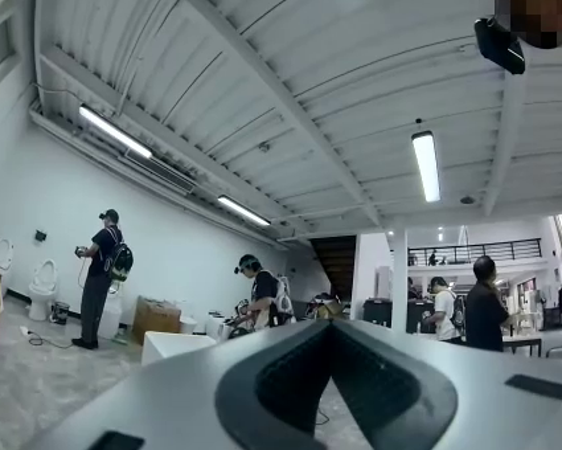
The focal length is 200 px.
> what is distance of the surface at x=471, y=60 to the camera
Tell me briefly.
Maybe 0.80 meters.
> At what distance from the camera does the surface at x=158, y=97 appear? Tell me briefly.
Roughly 2.02 meters from the viewpoint.
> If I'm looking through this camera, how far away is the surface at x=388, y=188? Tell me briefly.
Maybe 2.67 meters.
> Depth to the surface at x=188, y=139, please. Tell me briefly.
Looks like 2.68 meters.
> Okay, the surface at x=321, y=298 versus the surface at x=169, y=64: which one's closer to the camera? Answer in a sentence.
I'd say the surface at x=169, y=64.
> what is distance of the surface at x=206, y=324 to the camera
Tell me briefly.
Around 4.11 meters.
